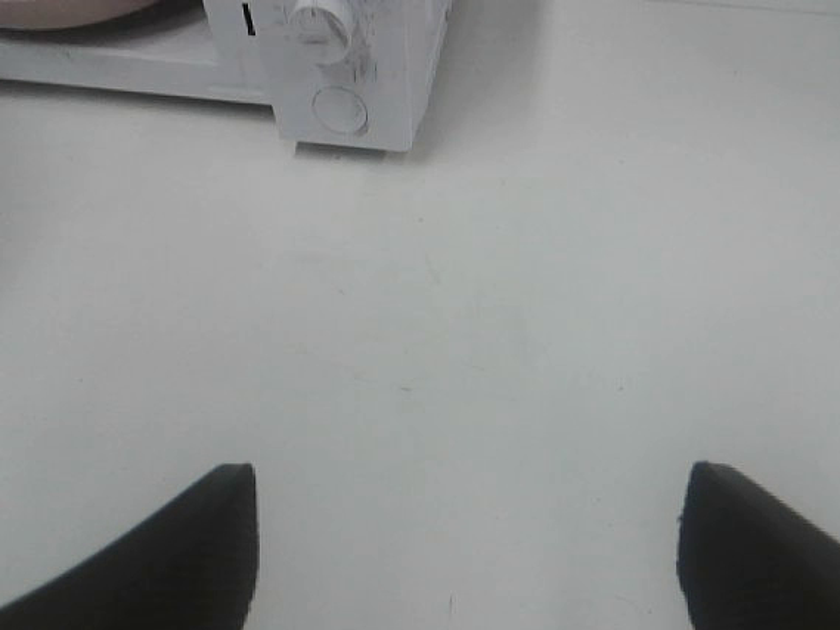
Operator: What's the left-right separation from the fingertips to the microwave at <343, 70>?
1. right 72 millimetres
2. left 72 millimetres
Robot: 2. left 72 millimetres
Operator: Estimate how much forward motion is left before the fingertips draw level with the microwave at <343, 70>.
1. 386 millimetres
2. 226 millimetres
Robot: 1. 386 millimetres
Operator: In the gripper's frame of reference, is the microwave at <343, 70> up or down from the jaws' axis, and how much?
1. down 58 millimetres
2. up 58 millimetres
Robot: 2. up 58 millimetres
